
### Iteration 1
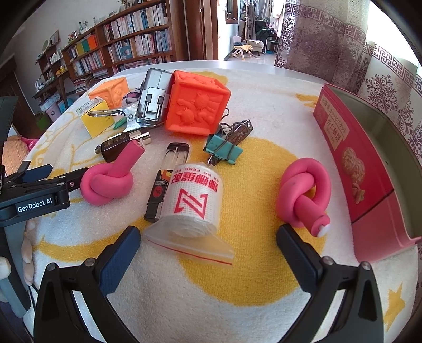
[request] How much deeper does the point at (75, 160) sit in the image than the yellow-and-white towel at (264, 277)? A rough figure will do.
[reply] I'd say 8 cm.
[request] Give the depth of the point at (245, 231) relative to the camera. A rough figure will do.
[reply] Somewhere near 11 cm.
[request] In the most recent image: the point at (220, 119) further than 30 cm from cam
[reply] No.
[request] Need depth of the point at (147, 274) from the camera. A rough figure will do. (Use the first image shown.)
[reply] 9 cm or so.

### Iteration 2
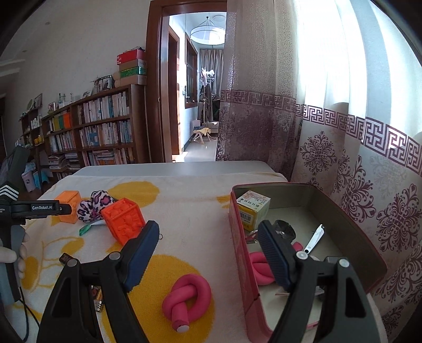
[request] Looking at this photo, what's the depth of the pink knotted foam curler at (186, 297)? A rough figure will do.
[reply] Close to 14 cm.
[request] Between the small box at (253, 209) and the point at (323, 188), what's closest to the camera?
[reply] The small box at (253, 209) is in front.
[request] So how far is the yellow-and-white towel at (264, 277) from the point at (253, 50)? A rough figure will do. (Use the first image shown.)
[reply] roughly 394 cm
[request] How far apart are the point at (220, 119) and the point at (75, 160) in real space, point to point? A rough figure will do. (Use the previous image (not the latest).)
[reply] Straight line: 20 cm.

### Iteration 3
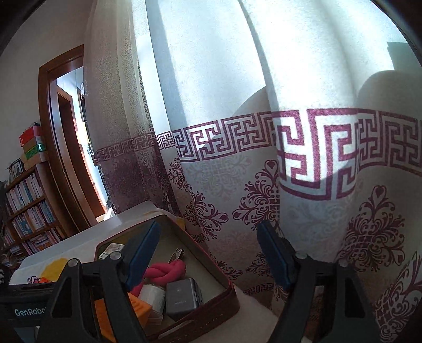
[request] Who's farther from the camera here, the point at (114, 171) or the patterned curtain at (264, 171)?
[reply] The point at (114, 171), it's more distant.
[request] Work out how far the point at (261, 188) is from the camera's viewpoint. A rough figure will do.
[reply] That's 24 cm.
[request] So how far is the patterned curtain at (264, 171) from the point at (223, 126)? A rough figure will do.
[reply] About 9 cm apart.

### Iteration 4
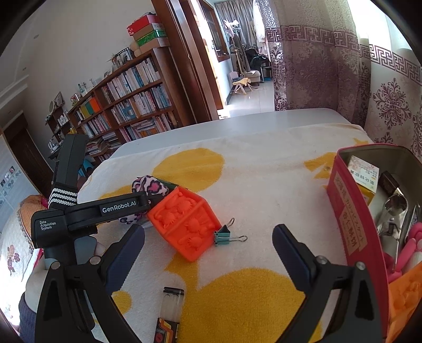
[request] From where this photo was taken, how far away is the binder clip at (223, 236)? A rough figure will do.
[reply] Roughly 16 cm from the viewpoint.
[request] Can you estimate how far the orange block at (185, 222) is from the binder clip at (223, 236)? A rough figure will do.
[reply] About 4 cm apart.
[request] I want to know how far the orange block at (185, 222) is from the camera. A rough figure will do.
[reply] Roughly 15 cm.

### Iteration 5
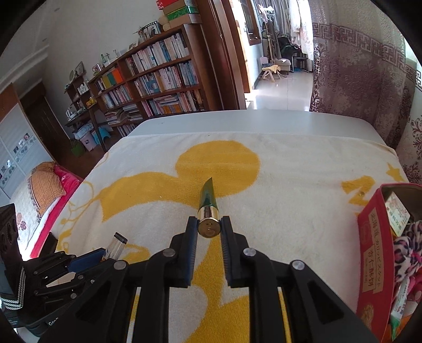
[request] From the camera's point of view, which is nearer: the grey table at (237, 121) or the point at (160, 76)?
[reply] The nearer one is the grey table at (237, 121).
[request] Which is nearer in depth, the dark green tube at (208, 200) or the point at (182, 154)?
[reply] That would be the dark green tube at (208, 200).
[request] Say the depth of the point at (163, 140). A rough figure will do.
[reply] It's roughly 39 cm from the lens.
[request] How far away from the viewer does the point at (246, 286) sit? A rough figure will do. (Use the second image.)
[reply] Depth: 14 cm.
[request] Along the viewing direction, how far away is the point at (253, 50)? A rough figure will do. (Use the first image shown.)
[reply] Depth: 259 cm.
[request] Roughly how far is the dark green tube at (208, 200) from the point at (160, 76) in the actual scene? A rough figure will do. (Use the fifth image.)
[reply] Around 143 cm, point to point.
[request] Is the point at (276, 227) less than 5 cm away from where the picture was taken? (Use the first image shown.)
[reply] No.
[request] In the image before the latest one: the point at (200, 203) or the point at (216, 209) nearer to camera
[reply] the point at (200, 203)
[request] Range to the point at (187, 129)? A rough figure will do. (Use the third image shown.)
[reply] Depth: 21 cm.
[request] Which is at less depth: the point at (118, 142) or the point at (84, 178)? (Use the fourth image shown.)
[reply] The point at (118, 142).
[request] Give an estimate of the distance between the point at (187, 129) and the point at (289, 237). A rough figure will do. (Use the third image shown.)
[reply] 18 cm
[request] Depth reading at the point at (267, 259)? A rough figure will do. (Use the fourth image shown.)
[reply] 14 cm, roughly.
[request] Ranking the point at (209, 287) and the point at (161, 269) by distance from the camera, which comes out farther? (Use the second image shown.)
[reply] The point at (161, 269) is the more distant one.
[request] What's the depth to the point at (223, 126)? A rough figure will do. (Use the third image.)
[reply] Somewhere near 20 cm.
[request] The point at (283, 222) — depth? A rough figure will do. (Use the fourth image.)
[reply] About 17 cm.
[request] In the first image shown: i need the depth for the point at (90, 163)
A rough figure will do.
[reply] Estimated at 16 cm.
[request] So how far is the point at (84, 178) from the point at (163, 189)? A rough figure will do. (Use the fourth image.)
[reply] About 292 cm.
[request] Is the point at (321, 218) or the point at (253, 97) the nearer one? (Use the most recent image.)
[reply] The closer one is the point at (321, 218).
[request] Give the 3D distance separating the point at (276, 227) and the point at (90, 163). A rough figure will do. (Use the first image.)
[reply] The distance is about 21 cm.
